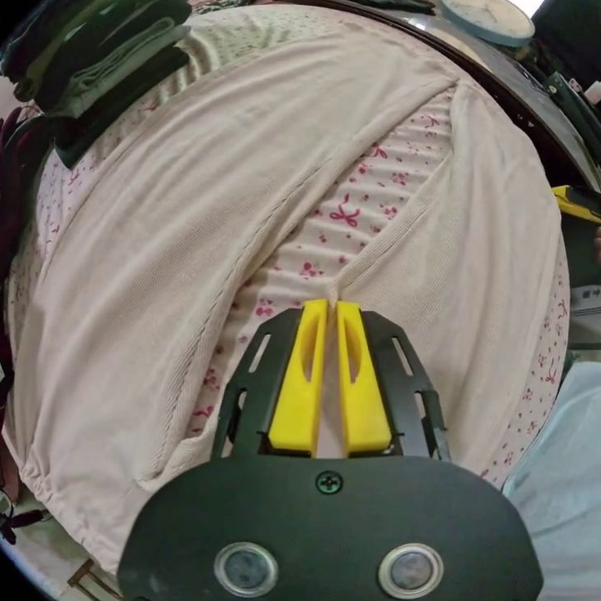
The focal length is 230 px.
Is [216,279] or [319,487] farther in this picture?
[216,279]

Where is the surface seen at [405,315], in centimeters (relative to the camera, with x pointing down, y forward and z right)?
(1.0, 14.5, 7.2)

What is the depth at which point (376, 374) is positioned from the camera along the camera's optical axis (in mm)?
79

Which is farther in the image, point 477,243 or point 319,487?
point 477,243

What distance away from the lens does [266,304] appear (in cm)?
15.3

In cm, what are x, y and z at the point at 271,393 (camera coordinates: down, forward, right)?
(3.2, 7.5, -1.0)

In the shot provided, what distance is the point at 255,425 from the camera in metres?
0.07

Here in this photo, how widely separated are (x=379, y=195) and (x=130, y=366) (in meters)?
0.23

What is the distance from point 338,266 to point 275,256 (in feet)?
0.14

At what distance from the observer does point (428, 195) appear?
16.0cm

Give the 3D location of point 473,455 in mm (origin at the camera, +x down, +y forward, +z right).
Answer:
(133, 130, 141)

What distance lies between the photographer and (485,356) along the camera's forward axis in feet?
0.46

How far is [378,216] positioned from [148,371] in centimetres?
20.2

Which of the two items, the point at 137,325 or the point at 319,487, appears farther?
the point at 137,325

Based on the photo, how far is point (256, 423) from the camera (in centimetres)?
6.6

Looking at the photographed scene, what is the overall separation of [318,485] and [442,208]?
201mm

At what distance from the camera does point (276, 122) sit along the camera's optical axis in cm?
17.1

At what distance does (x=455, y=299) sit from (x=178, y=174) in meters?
0.24

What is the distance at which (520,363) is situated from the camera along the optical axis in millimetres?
138

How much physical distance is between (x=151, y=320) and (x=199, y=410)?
0.233 feet

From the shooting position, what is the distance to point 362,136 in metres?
0.17
